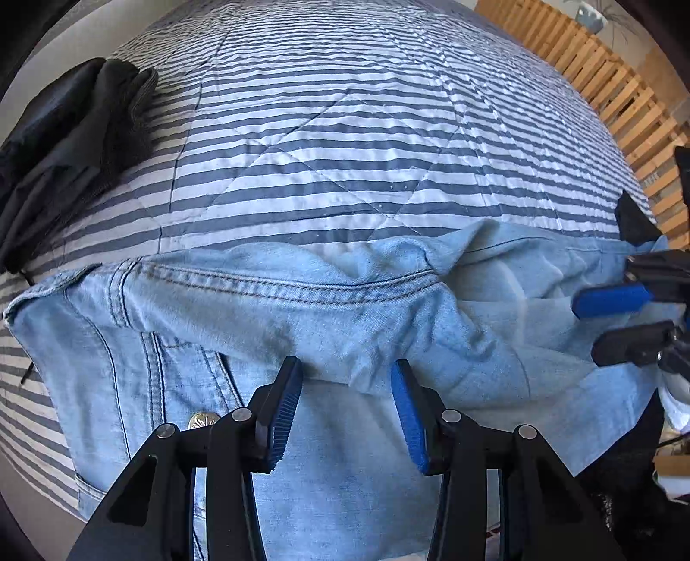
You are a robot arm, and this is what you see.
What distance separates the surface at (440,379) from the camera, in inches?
5.0
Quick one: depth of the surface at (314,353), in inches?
5.0
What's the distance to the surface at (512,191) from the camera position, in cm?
19.6
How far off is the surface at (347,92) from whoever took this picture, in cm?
20.9
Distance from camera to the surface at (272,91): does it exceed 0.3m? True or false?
False
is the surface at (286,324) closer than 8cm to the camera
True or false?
False
